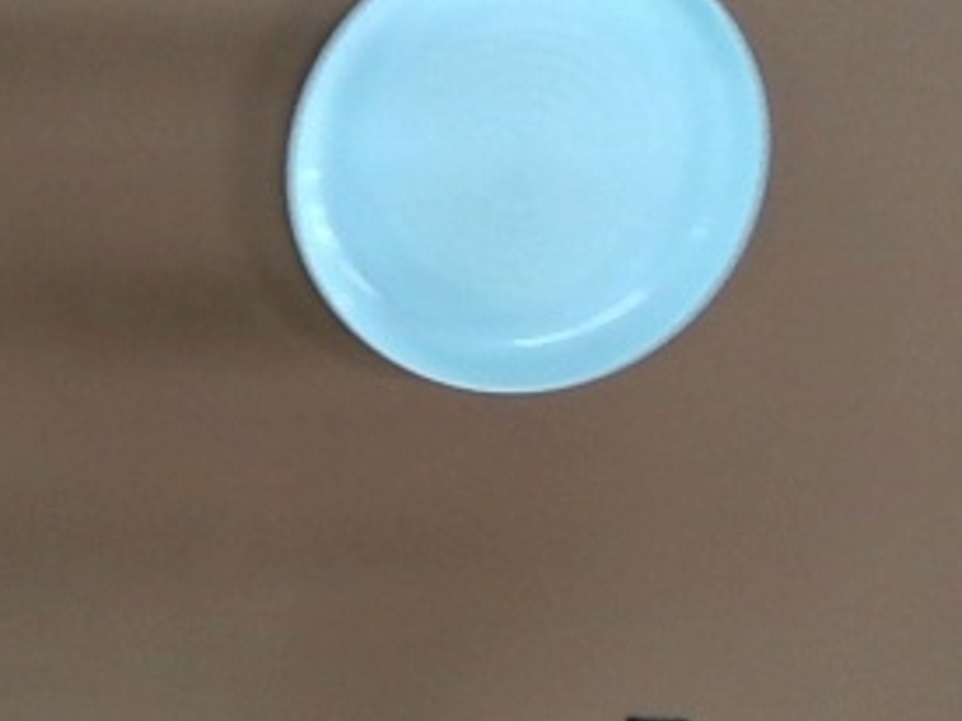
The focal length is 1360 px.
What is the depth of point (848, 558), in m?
0.613
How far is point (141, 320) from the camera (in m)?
0.538
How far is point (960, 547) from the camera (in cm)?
61.8
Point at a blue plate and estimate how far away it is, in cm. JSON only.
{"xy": [533, 120], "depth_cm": 52.8}
